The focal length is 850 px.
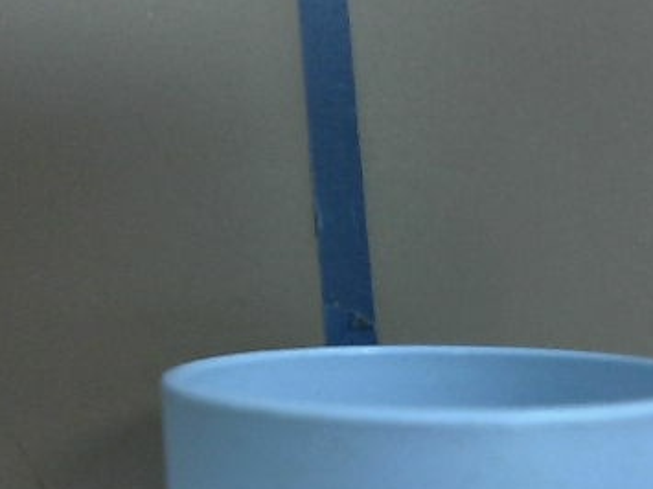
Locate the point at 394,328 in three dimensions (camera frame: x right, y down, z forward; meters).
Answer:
(0.013, 0.016, 0.165)

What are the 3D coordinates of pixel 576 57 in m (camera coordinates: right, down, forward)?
(0.049, -0.037, 0.168)

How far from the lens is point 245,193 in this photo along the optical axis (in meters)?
0.171

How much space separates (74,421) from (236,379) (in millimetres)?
33

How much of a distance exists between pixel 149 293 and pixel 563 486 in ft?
0.317

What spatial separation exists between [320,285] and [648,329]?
64 millimetres

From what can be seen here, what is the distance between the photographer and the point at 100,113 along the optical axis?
17.7cm

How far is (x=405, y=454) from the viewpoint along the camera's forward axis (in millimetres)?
96

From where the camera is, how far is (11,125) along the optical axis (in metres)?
0.178

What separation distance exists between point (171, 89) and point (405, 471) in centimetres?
10.6

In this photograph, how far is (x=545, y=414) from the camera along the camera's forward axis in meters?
0.100

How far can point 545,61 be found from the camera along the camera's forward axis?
0.168 meters

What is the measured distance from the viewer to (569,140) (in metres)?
0.166

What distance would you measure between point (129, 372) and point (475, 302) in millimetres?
69

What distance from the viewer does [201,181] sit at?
0.566 feet

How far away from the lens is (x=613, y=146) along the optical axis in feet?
0.541

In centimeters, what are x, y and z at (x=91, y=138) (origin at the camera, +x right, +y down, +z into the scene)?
(-4.6, -2.1, 17.6)
